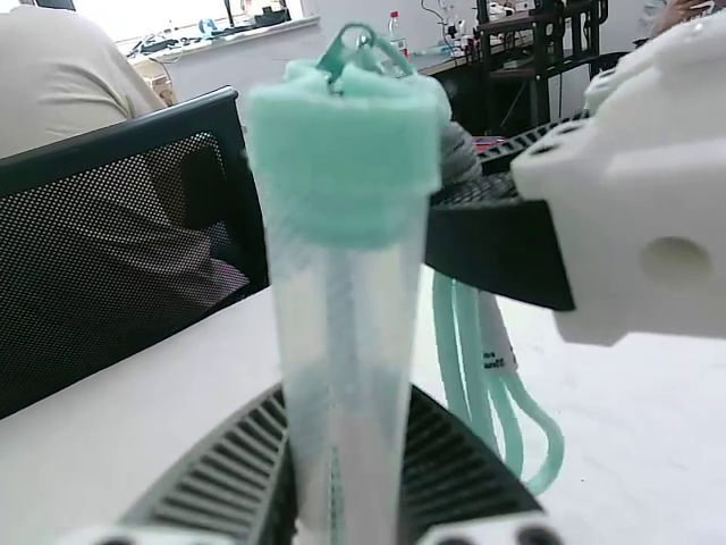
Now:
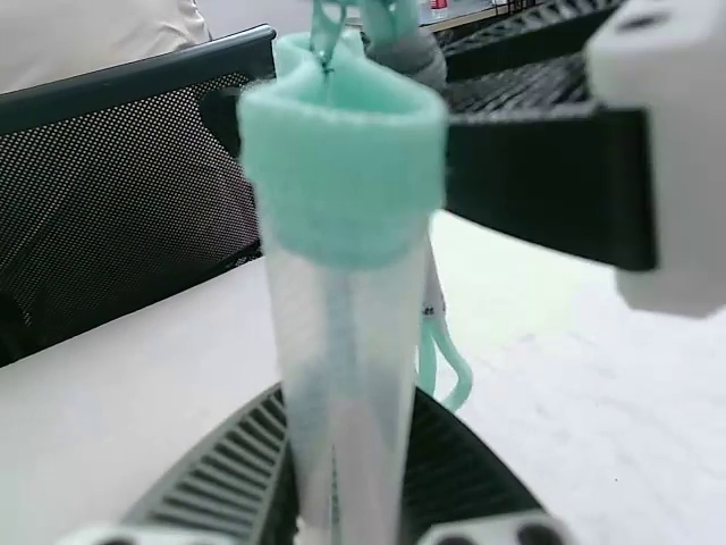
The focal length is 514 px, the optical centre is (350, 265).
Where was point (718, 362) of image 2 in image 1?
[688, 354]
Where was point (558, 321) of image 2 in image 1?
[532, 330]
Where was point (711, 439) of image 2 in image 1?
[687, 427]
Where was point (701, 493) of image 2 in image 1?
[681, 479]
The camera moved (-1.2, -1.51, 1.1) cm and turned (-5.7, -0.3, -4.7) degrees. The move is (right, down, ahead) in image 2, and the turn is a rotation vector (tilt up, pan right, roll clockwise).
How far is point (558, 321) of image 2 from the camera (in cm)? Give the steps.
In image 1: (532, 330)
Lens distortion: small
Without the rotation = (532, 330) rotated by (5.7, 0.3, 4.7) degrees = (530, 293)
Shift in x = 530 − 558 = -28 px
Pixels from centre = 530 − 350 = 180 px
Depth = (focal length × move right − pixels from centre × move ahead) / shift = (514 × (-1.2) − 180 × 1.1) / (-28) = (-616.8 − 198) / (-28) = -814.8 / (-28) = 29.1 cm
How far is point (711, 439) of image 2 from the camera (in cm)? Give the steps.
In image 1: (687, 427)
Lens distortion: small
Without the rotation = (687, 427) rotated by (5.7, 0.3, 4.7) degrees = (669, 399)
Shift in x = 669 − 711 = -42 px
Pixels from centre = 669 − 350 = 319 px
Depth = (focal length × move right − pixels from centre × move ahead) / shift = (514 × (-1.2) − 319 × 1.1) / (-42) = (-616.8 − 350.9) / (-42) = -967.7 / (-42) = 23.0 cm
